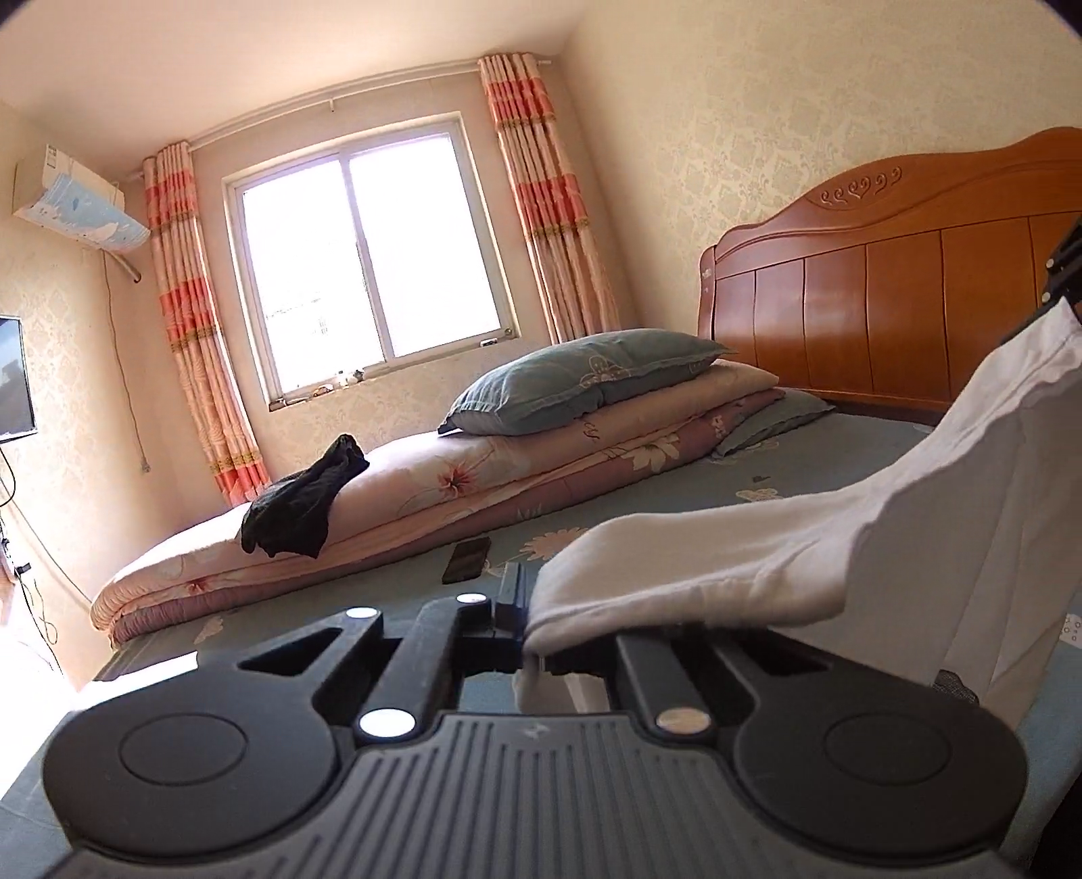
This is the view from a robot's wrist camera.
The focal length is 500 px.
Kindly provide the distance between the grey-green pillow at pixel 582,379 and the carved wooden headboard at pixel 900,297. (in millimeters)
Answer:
833 mm
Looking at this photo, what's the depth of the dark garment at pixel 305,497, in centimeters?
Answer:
98.4 cm
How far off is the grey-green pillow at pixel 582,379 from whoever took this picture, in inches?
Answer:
44.2 in
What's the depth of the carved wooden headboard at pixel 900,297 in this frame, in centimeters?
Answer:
94.6 cm
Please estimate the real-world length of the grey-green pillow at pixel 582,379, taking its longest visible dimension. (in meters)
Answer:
0.735 m
